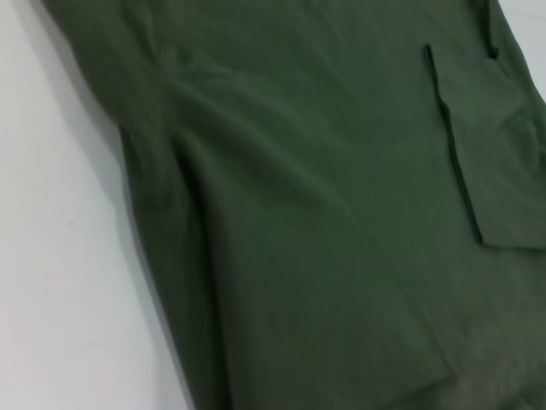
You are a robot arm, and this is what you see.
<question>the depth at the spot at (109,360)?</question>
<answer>Estimated at 18.0 centimetres.</answer>
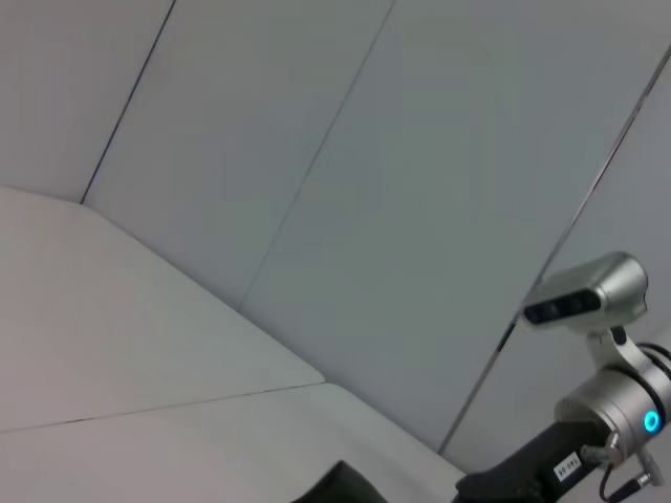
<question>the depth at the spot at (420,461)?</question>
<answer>Estimated at 79.4 centimetres.</answer>
